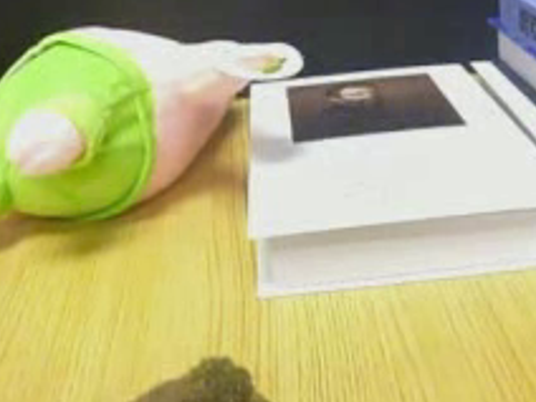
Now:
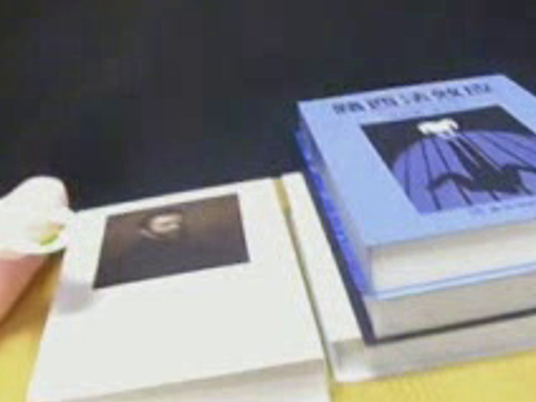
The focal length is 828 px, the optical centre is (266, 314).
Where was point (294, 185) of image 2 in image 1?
[487, 70]
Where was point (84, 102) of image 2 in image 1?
out of view
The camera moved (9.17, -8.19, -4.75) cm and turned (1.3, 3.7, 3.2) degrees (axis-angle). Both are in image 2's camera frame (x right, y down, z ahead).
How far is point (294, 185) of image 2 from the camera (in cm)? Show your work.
Same point in image 1: (487, 70)
Lens distortion: too large to triangulate
Depth by eye ≈ 63.4 cm
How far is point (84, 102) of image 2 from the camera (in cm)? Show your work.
Same point in image 1: out of view, so can't triangulate
Depth by eye ≈ 74.8 cm
